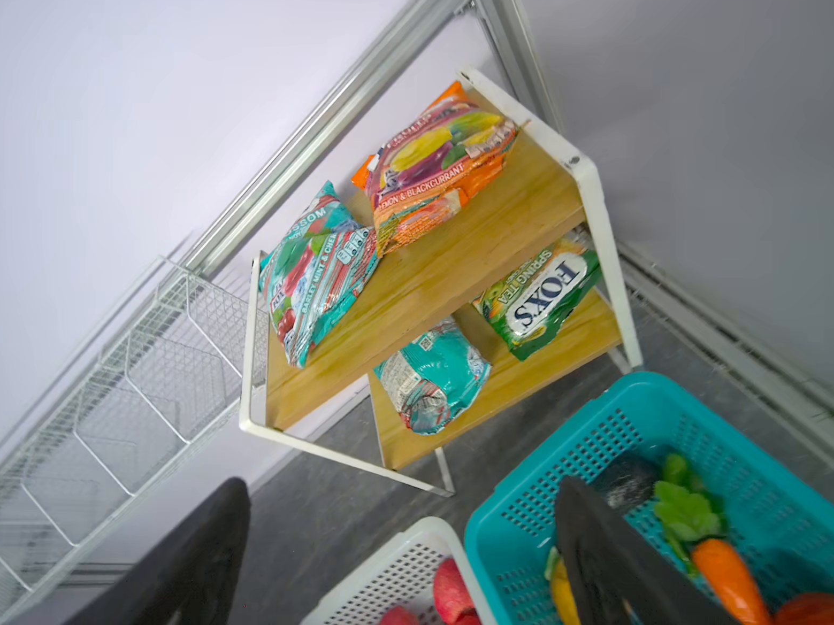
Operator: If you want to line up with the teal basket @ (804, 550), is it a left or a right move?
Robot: Right
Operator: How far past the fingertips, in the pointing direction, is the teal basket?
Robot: ~0.105 m
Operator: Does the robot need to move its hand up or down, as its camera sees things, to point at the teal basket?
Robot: Down
